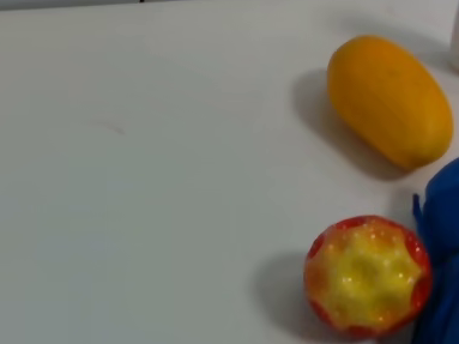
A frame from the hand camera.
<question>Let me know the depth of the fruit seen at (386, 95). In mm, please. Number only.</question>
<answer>502</answer>
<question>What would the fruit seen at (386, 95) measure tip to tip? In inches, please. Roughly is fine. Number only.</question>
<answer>4</answer>
